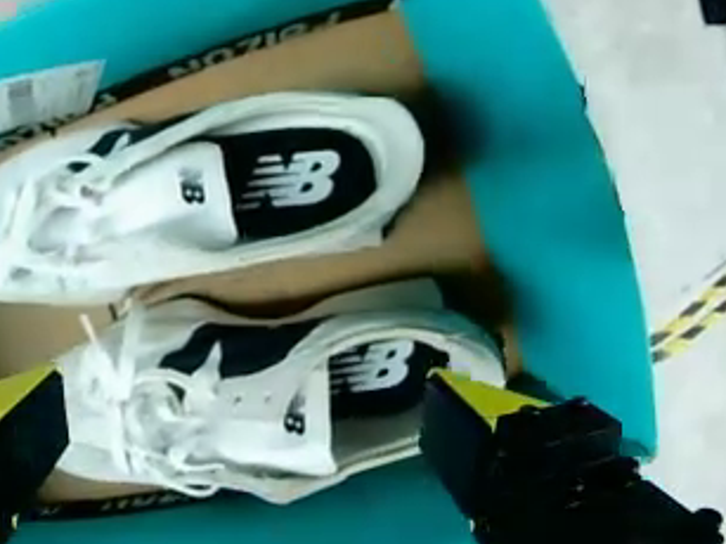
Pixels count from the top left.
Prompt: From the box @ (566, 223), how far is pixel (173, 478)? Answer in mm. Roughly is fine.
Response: Roughly 226 millimetres in a straight line.

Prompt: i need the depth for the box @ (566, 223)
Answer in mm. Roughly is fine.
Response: Depth: 227 millimetres.

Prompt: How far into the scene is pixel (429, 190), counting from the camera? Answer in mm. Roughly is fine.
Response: 324 millimetres from the camera.

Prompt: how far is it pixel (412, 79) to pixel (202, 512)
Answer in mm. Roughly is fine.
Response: Around 311 millimetres, point to point.

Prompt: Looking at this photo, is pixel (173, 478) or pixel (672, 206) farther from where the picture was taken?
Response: The more distant is pixel (672, 206).

